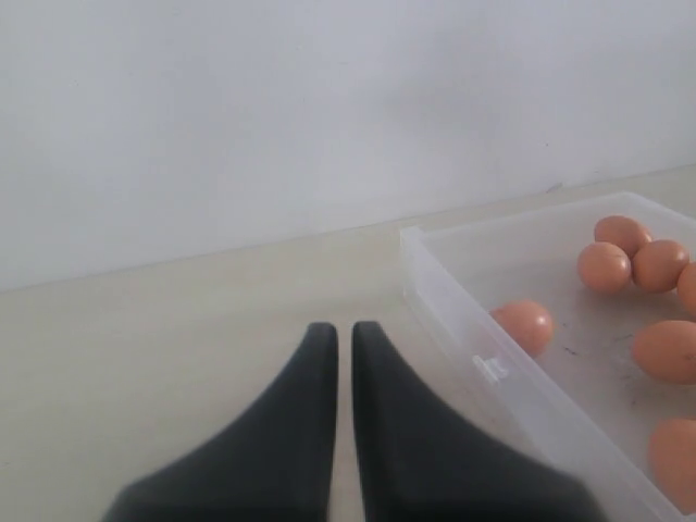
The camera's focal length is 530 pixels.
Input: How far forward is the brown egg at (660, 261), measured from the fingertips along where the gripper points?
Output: That'd be 299 mm.
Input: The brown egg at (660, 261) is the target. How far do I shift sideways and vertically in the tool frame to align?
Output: Move 251 mm right and 99 mm down.
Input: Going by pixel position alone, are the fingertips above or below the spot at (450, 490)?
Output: In the frame, the fingertips are above the spot at (450, 490).
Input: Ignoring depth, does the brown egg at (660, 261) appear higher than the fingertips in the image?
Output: Yes.
